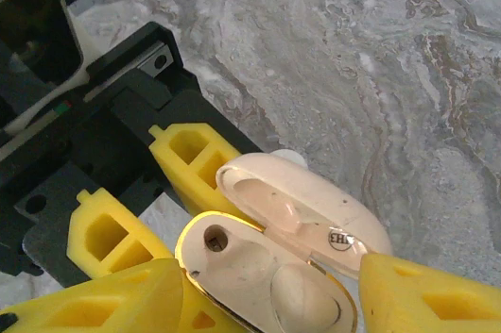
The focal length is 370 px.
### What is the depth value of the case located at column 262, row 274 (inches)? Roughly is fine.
Estimated at 4in.

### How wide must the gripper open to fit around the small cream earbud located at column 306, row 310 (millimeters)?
17mm or so.

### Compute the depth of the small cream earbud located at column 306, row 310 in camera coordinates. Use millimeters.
90mm, roughly.

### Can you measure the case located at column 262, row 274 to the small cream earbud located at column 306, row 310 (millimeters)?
Roughly 14mm.

